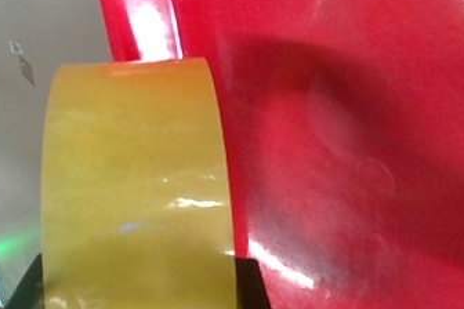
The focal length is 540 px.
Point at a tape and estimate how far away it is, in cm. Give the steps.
Position in the image: (133, 188)
Endpoints: (43, 235), (231, 220)
Apparent size = √((231 - 43)² + (235 - 220)²) = 189 px
Real size ≈ 4.8 cm
Depth = focal length × real size / apparent size = 540 × 4.8 / 189 = 13.7 cm
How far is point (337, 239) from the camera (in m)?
0.226
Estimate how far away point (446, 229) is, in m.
0.179
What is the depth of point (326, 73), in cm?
19.9
